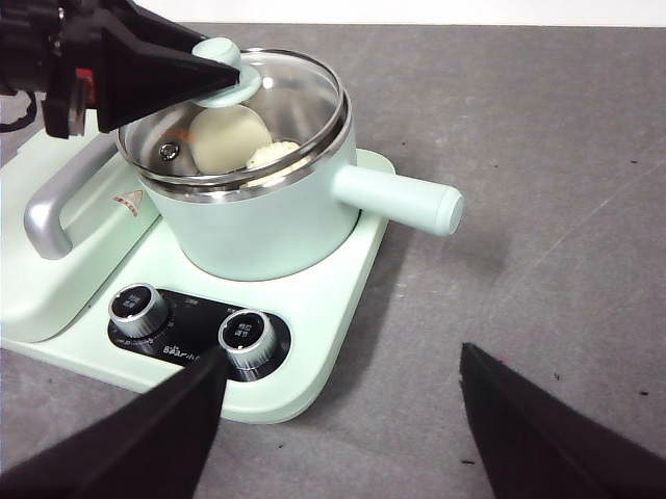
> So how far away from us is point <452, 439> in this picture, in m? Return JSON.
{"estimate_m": 0.302}
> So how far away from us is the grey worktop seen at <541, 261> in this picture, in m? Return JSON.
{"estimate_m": 0.386}
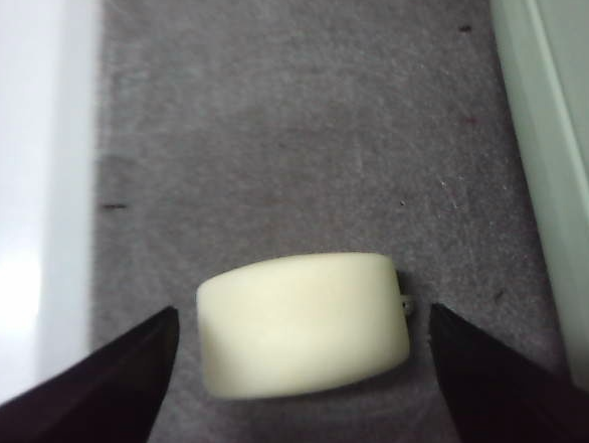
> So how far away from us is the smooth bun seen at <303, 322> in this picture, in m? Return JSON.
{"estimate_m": 0.121}
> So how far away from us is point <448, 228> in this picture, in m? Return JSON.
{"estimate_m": 0.164}
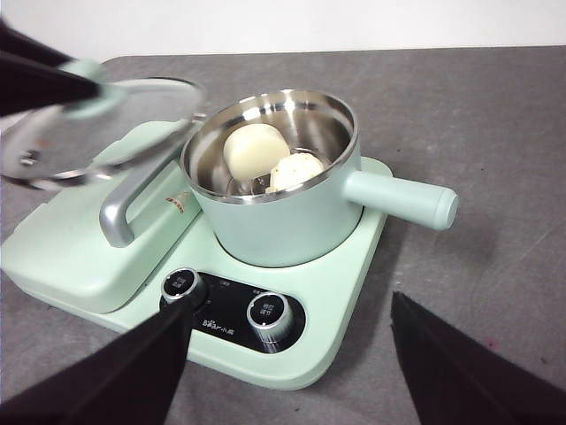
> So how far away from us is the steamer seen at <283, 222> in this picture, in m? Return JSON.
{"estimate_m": 0.310}
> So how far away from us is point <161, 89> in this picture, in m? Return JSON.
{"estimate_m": 0.373}
